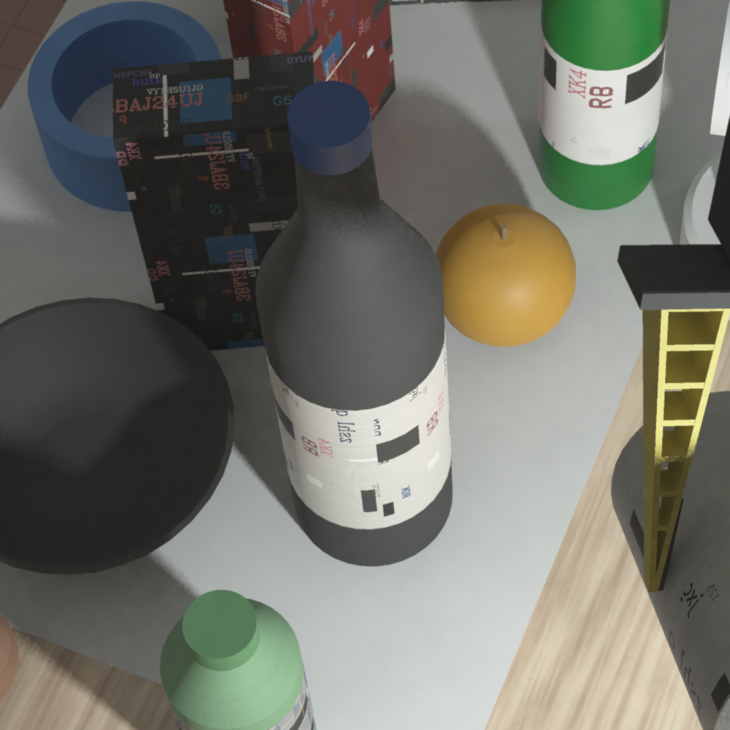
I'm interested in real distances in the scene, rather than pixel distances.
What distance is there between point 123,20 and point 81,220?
10.7 cm

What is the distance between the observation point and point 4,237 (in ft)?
3.73

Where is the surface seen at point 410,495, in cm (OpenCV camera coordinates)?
(2.0, 5.8, 97.7)

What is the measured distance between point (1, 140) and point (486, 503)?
13.24 inches

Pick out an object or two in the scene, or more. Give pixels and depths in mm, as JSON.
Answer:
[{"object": "bottle", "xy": [235, 668], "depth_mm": 881}]

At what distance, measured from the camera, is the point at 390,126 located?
115.7 cm

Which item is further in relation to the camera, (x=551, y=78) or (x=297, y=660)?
(x=551, y=78)

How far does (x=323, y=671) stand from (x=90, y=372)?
0.634 ft

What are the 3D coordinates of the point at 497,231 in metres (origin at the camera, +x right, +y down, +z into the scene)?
(0.063, -0.064, 1.043)

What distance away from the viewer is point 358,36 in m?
1.09

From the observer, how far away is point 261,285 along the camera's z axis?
2.892 feet

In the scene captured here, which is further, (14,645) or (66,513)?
(66,513)

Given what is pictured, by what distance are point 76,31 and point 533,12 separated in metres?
0.25

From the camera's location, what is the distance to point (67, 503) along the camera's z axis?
3.445ft

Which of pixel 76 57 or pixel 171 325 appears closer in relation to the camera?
pixel 171 325

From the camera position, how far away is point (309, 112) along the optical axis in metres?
0.79

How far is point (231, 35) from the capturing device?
1049 mm

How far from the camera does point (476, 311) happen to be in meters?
1.04
